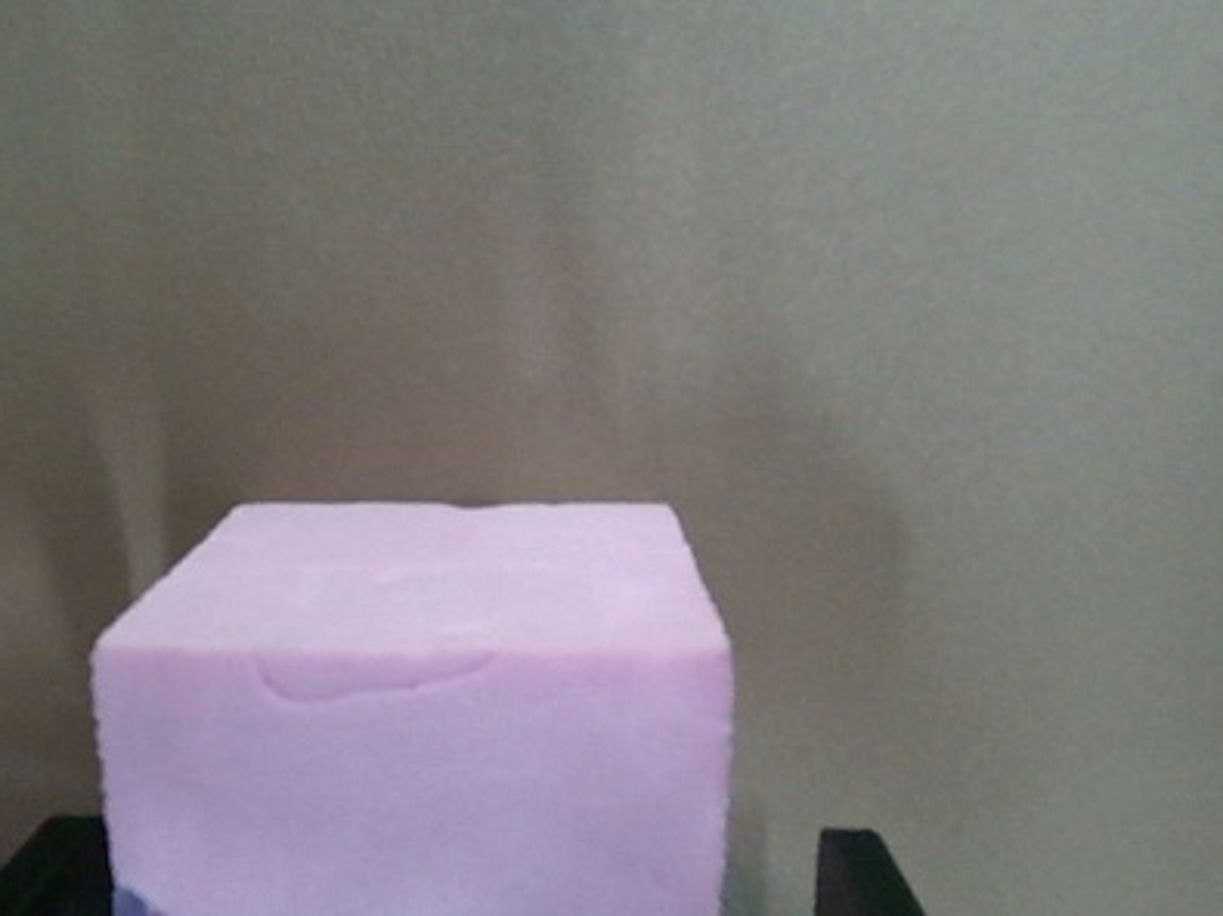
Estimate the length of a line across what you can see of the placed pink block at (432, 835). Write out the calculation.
True size ≈ 5.7 cm
Edge pixels: (113, 835), (722, 835)
Size in the image = 722 - 113 = 609 px
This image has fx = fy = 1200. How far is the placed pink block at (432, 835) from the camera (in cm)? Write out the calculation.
Depth = focal length × true size / size in the image = 1200 × 5.7 / 609 = 11.2 cm
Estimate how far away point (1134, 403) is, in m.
0.166
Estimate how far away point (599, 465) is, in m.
0.169
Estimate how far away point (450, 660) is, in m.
0.109
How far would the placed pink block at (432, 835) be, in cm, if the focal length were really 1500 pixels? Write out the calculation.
Depth = focal length × true size / size in the image = 1500 × 5.7 / 609 = 14.0 cm
